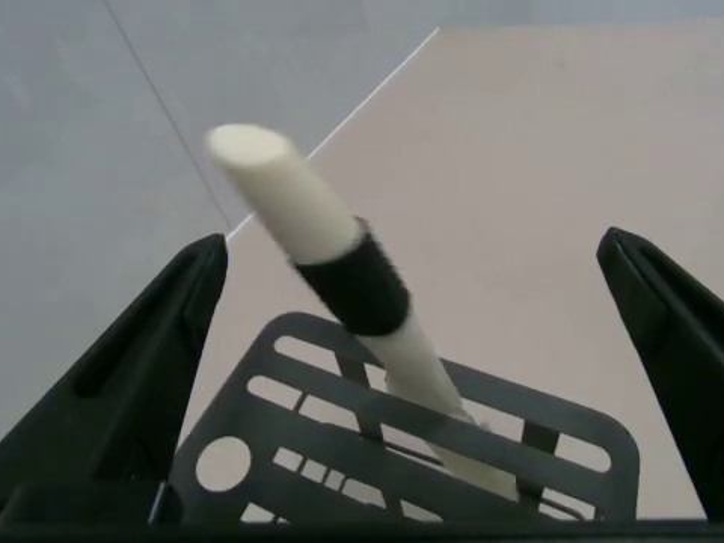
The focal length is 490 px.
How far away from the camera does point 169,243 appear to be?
538 mm

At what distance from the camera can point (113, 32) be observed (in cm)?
44.3

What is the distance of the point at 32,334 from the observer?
440 millimetres

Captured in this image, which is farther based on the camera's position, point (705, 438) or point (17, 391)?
point (17, 391)

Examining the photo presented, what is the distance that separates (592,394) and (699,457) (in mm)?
309

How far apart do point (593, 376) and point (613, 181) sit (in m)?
0.278

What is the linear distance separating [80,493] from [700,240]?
0.540 metres

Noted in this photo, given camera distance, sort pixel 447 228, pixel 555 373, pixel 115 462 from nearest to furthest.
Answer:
pixel 115 462 → pixel 555 373 → pixel 447 228

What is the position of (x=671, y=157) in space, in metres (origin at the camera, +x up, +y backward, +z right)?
(0.138, -0.575, 0.375)

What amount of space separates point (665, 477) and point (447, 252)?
288 millimetres

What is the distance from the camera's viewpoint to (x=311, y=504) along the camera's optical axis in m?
0.145

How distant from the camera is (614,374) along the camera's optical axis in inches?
14.71

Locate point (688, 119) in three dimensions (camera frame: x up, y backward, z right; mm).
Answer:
(201, -629, 432)

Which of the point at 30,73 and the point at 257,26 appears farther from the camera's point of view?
the point at 257,26

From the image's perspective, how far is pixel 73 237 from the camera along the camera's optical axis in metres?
0.458

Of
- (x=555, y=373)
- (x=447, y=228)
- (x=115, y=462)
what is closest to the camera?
(x=115, y=462)

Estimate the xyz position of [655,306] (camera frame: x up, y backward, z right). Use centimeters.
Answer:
(-0.7, -9.9, 6.1)

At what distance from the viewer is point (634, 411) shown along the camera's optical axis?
347mm

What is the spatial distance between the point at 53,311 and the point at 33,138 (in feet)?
0.496

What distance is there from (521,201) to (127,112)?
0.416 m

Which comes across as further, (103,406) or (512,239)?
(512,239)

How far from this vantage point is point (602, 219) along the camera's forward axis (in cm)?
51.0

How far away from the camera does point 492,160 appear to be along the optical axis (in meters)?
0.609
